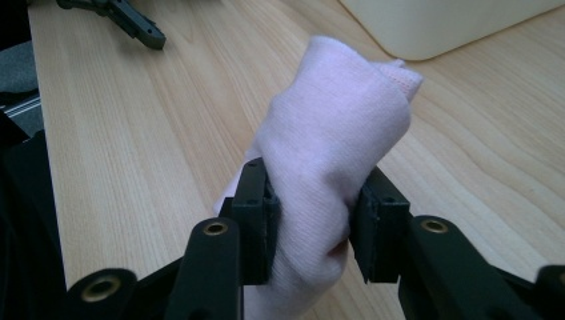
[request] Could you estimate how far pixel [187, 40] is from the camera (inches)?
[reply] 9.5 in or so.
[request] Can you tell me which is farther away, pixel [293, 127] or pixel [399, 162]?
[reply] Farther: pixel [399, 162]
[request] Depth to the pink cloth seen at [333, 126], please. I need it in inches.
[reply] The pink cloth seen at [333, 126] sits about 2.9 in away.
